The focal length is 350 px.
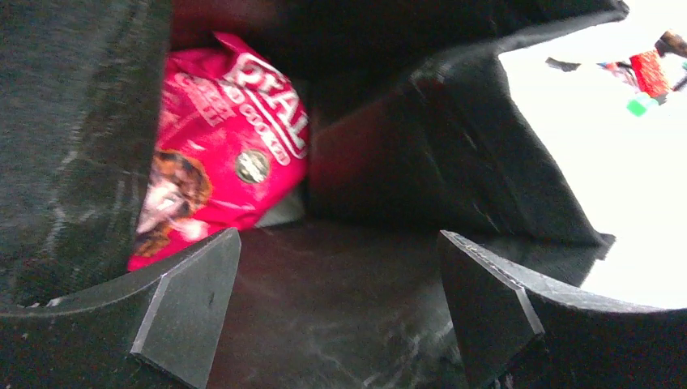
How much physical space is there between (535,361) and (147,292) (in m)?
0.09

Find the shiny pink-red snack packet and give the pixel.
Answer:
(219, 154)

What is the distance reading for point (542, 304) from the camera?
73 mm

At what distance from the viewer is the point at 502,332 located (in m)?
0.09

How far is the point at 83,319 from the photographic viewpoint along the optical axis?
0.199ft

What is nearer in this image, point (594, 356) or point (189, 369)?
point (594, 356)

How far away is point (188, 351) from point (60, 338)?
0.05 metres

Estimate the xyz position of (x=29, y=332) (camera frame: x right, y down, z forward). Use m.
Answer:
(-0.046, 0.020, 0.050)

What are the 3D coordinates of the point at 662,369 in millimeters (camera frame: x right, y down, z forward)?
(45, 25, 49)

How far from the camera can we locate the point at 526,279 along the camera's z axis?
9.0 centimetres

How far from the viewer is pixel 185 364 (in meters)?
0.10

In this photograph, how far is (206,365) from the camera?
115mm

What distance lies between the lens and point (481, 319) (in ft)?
0.34

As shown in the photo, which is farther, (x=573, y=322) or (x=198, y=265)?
(x=198, y=265)

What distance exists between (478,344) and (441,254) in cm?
4.4

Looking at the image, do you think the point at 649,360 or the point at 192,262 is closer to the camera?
the point at 649,360

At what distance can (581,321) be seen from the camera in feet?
0.20
